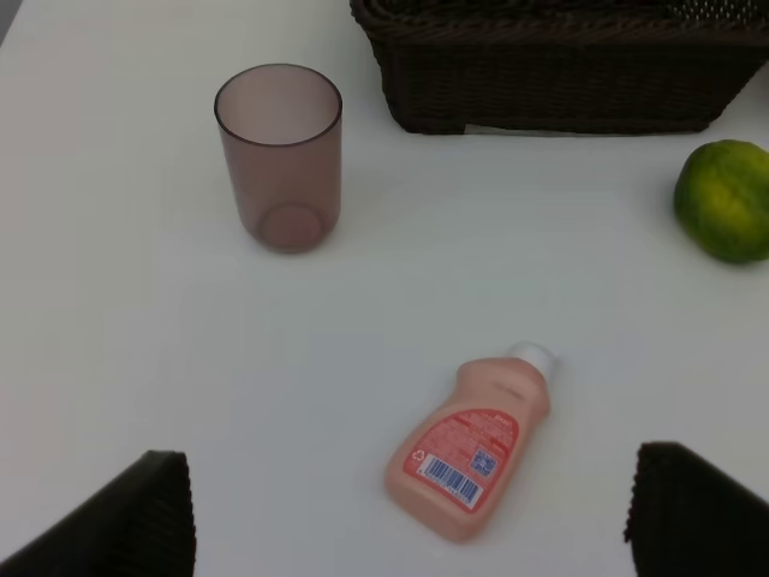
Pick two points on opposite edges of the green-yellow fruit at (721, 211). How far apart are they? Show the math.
Real span ≈ 7.5 cm
Endpoints: (721, 141), (721, 259)
Apparent span = 259 - 141 = 118 px
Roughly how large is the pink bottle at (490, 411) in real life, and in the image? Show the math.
Real span ≈ 11.4 cm
Endpoints: (419, 519), (535, 345)
Apparent span = √((535 - 419)² + (519 - 345)²) = 209 px
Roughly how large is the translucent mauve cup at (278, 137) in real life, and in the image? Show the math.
Real span ≈ 11.1 cm
Endpoints: (278, 64), (278, 250)
Apparent span = 250 - 64 = 186 px
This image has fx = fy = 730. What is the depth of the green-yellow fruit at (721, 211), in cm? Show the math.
Depth = focal length · real span / apparent span = 730 · 7.5 / 118 = 46.4 cm
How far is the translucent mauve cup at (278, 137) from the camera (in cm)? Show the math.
Depth = focal length · real span / apparent span = 730 · 11.1 / 186 = 43.6 cm
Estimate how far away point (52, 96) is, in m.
0.533
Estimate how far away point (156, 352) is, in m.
0.419
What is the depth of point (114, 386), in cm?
40.5
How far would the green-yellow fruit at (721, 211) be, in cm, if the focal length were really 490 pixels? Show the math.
Depth = focal length · real span / apparent span = 490 · 7.5 / 118 = 31.1 cm
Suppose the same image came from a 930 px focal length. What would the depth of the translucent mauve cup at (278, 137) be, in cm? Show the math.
Depth = focal length · real span / apparent span = 930 · 11.1 / 186 = 55.5 cm
